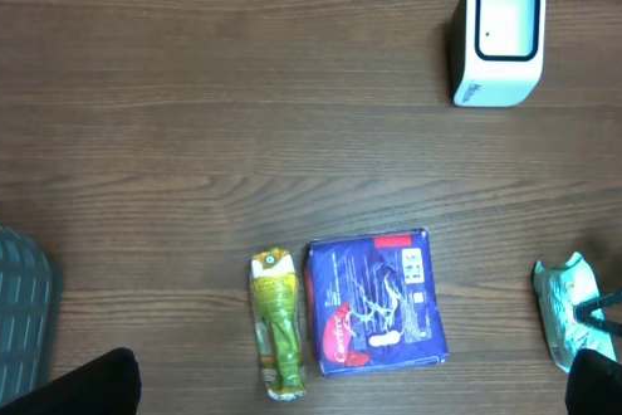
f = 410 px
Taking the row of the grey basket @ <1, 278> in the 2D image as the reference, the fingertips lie below it.
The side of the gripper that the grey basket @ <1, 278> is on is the left.
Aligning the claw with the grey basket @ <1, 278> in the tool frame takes 26.7 cm to the left and 10.1 cm down.
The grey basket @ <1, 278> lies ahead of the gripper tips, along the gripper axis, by 19.1 cm.
